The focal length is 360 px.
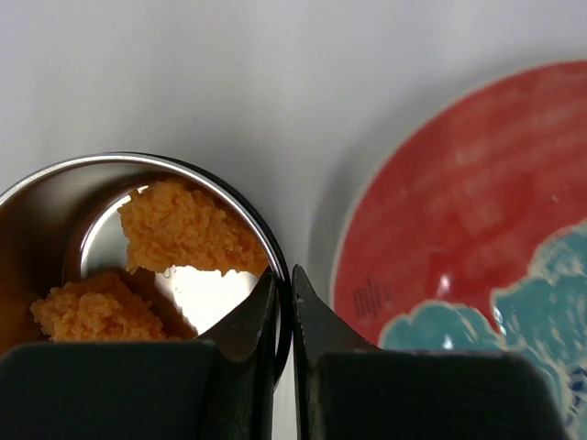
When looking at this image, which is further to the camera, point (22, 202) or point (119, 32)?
point (119, 32)

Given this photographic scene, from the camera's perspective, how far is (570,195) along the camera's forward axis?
0.539 ft

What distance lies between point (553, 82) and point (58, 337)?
9.12 inches

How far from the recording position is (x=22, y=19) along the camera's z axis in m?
0.19

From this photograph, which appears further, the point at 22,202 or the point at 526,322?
the point at 526,322

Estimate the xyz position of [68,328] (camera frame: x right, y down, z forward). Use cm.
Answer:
(-9.1, 4.3, 14.4)

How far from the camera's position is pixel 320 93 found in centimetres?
18.1

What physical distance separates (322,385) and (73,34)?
0.741 feet

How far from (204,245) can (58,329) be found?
67mm

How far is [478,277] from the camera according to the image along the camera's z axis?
0.17 metres

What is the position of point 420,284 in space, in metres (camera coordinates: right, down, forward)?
(0.060, 0.029, 0.170)

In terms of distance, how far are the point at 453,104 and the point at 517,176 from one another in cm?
4.4

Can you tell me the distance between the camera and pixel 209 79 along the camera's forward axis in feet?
0.61

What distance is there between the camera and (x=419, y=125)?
171 mm

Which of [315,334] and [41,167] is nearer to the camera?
[315,334]

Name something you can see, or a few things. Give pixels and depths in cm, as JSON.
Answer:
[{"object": "red-and-blue plate", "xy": [477, 202], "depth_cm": 16.5}]

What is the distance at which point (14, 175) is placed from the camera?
0.642 ft

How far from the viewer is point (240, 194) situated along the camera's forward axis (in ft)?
0.59
